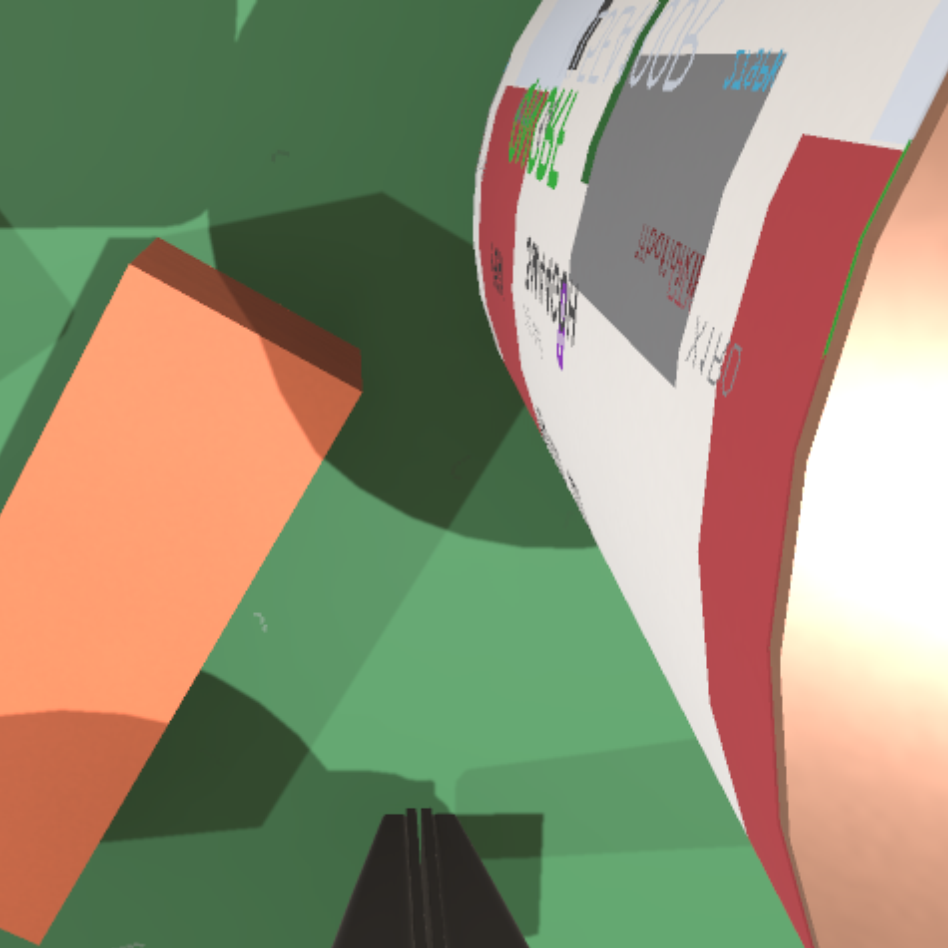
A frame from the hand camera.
alignment offset from the gripper axis to the spot at pixel (128, 188)	left by 0.032 m, then up by 0.080 m
the block at (100, 589) lateral displacement from the jaws	left by 0.034 m
forward reach from the jaw tips to the spot at pixel (593, 861)	0.007 m
TCP correction for the spot at pixel (593, 861)	right by 0.023 m, then down by 0.007 m
